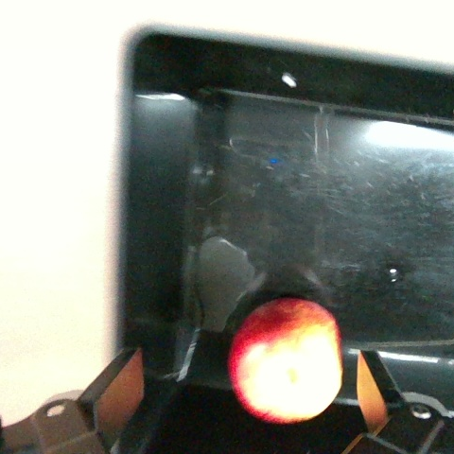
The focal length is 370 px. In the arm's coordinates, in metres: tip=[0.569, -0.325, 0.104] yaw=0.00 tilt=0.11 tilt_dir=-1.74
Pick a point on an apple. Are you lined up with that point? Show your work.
Apple: at (286, 352)
Spot straight below the gripper: (262, 287)
Gap right in the picture: about 0.016 m
Gap up in the picture: about -0.016 m
Picture right, in the arm's axes = (cos(yaw), sin(yaw)) = (cos(0.00), sin(0.00)) = (1.000, 0.000)
Picture up, in the arm's axes = (-sin(yaw), cos(yaw)) = (0.000, 1.000)
Move = gap right * picture right + gap up * picture up = 0.016 * (1.000, 0.000) + (-0.016) * (0.000, 1.000) = (0.016, -0.016) m
New position = tip + move = (0.569, -0.325) + (0.016, -0.016) = (0.585, -0.341) m
Length of the move = sqrt(0.016^2 + (-0.016)^2) = 0.023 m
Lined up (within 0.02 m)? 0.023 >= 0.02, so no
